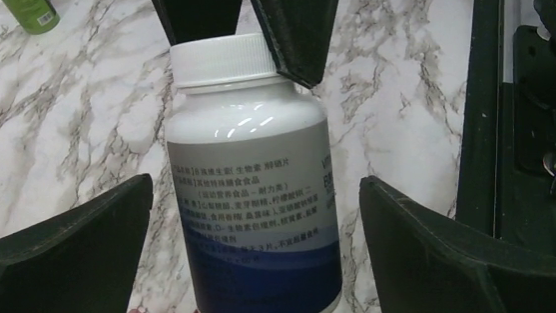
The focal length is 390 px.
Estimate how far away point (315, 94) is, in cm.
43.2
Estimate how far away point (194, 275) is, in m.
0.117
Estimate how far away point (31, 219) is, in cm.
37.5
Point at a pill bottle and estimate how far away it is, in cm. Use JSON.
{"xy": [250, 153], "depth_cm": 10.0}
